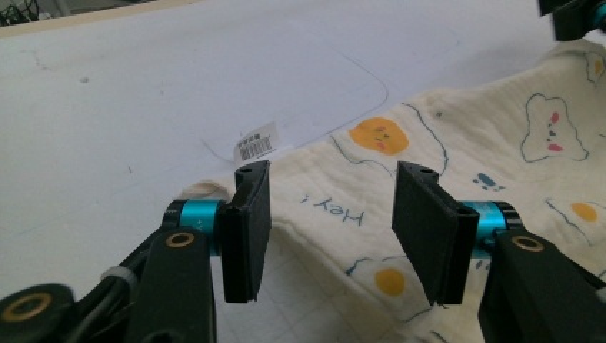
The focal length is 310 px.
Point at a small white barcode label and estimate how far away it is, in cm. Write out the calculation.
Pixel: (256, 142)
Edges: (234, 153), (276, 134)
Size in pixels = sqrt((276 - 234)**2 + (153 - 134)**2) = 46 px
Real size ~ 2.9 cm
Depth = focal length * real size / size in pixels = 310 * 2.9 / 46 = 19.5 cm
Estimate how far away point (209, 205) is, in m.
0.081
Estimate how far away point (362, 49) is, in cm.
27.8
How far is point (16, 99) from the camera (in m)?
0.202
